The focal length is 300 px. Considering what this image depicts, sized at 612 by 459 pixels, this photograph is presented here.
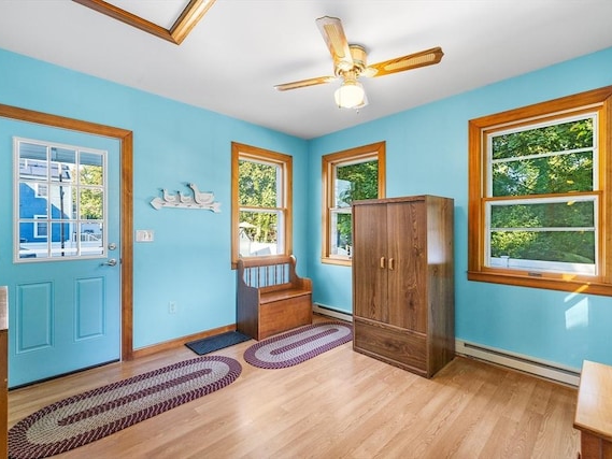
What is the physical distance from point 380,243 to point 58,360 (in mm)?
2983

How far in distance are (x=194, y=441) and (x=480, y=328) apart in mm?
2607

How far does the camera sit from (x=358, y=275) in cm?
311

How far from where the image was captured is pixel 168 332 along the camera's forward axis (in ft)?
9.99

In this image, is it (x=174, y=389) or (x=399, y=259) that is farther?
(x=399, y=259)

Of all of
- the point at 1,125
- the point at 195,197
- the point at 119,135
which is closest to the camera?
the point at 1,125

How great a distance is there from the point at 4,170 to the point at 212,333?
2.38 metres

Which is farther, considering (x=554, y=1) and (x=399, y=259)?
(x=399, y=259)

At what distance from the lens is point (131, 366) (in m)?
2.66

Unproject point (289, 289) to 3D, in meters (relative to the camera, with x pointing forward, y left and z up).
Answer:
(4.00, 0.22, -0.81)

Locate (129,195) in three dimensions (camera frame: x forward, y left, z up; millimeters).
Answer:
(2777, 1683, 328)

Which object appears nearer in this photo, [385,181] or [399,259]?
[399,259]

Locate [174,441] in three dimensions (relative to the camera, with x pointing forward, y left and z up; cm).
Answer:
(174, 78, -126)

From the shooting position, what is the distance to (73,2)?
1.72 metres

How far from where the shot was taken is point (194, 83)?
2722mm

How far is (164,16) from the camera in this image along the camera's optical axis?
1841 millimetres

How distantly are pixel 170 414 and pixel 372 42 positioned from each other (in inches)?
116

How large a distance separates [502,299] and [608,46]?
210cm

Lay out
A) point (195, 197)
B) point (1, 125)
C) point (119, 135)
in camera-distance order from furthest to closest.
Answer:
1. point (195, 197)
2. point (119, 135)
3. point (1, 125)

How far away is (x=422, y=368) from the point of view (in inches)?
102

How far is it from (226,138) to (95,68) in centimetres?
138

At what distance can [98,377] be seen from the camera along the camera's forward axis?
243cm

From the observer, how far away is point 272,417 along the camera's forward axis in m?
1.98
